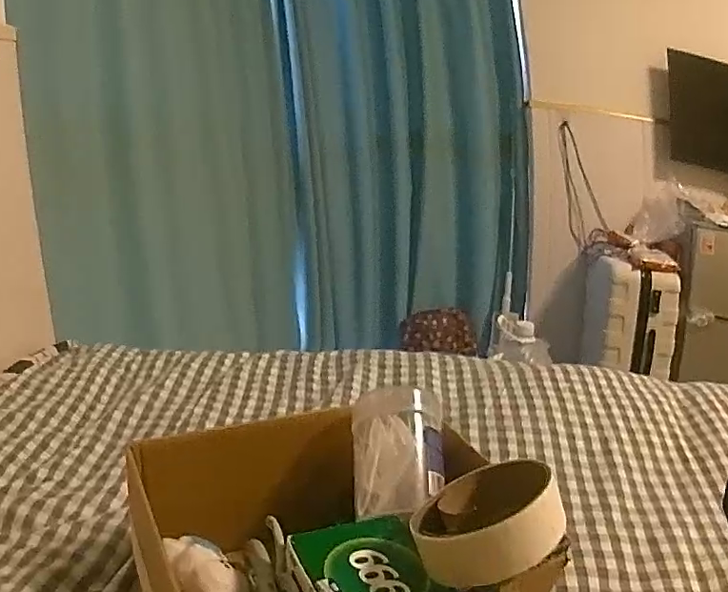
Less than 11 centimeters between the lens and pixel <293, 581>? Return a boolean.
False

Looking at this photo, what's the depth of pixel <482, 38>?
205.6 centimeters.

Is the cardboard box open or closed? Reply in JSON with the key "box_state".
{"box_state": "open"}

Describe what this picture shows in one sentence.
A cardboard box holding a roll of tape, a clear jar, a green box and other items sits on a checked bedspread, with blue curtains and a white suitcase in the room behind.

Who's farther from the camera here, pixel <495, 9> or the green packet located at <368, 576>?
Pixel <495, 9>, I'd say.

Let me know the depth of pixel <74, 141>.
Its depth is about 88.6 centimeters.

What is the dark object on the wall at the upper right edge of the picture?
It is a flat black screen that looks like a television.

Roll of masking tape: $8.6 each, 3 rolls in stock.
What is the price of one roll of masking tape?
$8.6

